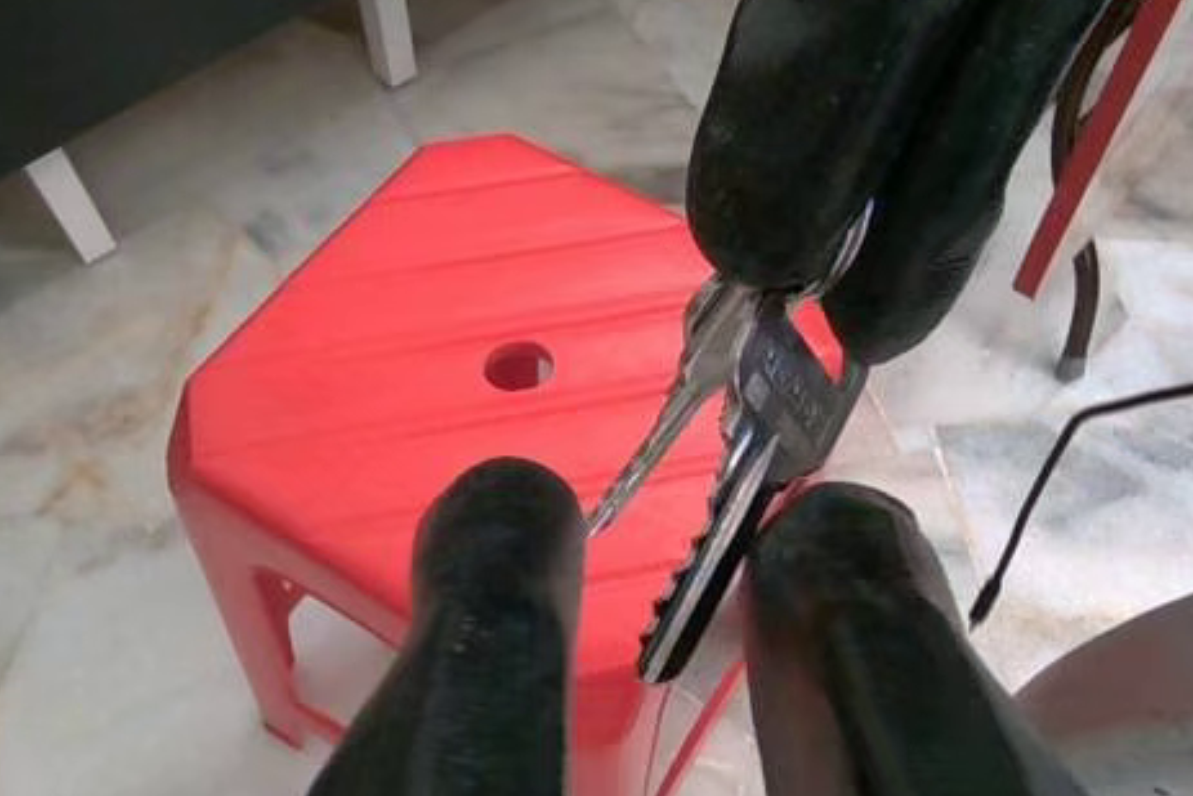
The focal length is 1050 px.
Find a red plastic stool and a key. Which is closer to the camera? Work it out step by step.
Red plastic stool: at (488, 315), depth: about 51.5 cm
Key: at (792, 408), depth: about 10.9 cm
Depths: 10.9 < 51.5
Closer to the camera: key
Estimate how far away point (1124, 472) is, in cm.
96.0
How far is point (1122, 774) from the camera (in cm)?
39.0
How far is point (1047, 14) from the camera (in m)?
0.080
